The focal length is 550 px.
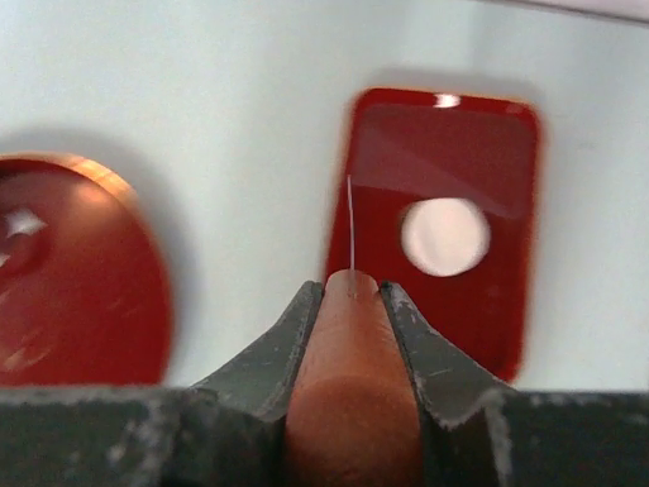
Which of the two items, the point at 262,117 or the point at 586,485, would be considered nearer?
the point at 586,485

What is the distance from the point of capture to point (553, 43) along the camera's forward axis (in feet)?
1.52

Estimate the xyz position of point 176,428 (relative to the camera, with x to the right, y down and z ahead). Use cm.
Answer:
(-0.9, 1.1, 3.4)

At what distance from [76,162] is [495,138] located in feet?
1.23

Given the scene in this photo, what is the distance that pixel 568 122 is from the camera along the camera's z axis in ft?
1.48

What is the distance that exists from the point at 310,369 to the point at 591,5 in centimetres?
49.0

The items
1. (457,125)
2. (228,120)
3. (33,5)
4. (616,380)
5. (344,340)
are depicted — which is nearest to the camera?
(344,340)

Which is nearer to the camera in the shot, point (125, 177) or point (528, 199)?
point (528, 199)

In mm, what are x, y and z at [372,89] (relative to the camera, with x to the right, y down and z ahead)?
(42, -134, 466)

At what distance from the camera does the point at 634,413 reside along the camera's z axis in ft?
0.11

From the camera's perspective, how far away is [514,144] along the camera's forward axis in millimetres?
453

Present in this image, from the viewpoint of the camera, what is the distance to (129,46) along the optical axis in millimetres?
527

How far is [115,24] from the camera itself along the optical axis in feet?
1.75

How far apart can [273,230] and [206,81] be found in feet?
0.52

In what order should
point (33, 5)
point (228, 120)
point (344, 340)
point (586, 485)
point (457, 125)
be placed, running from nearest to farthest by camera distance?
point (586, 485), point (344, 340), point (457, 125), point (228, 120), point (33, 5)

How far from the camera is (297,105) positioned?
0.49m

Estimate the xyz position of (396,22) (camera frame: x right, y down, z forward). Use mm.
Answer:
(67, -203, 489)

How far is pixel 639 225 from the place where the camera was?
16.92 inches

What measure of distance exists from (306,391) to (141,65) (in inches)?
20.41

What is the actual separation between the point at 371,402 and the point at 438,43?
0.47m

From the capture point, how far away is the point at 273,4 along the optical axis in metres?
0.51

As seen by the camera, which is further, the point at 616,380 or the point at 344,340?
the point at 616,380

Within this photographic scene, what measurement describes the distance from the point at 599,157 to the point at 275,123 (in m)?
0.28
